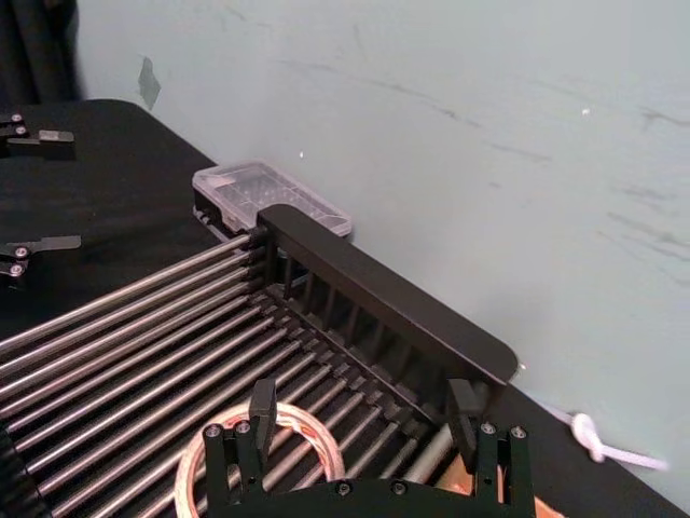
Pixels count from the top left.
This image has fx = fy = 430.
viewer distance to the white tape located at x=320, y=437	26.0 cm.
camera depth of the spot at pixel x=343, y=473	24.6 cm.
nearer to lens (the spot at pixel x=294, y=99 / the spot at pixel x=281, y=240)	The spot at pixel x=281, y=240.
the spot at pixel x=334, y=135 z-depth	40.5 cm.
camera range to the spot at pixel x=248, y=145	51.1 cm.
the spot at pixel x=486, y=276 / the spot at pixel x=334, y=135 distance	19.3 cm.
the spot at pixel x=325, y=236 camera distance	31.8 cm.
